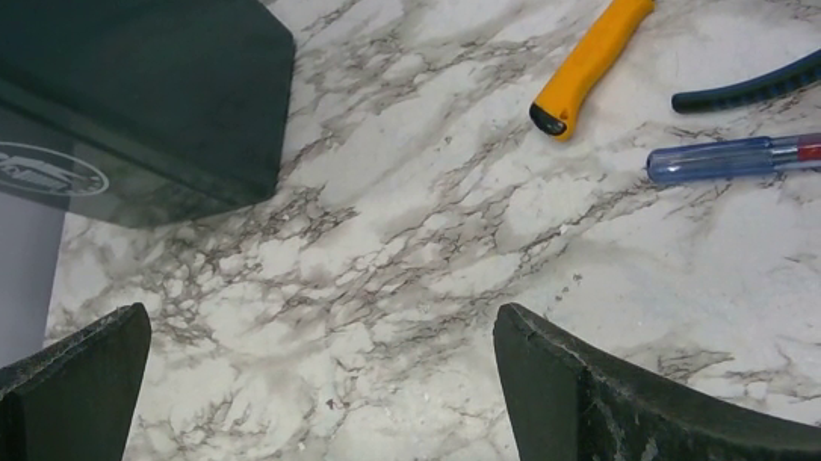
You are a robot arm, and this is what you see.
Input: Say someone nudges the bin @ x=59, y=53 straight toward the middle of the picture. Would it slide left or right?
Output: right
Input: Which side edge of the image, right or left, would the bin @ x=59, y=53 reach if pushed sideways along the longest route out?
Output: right
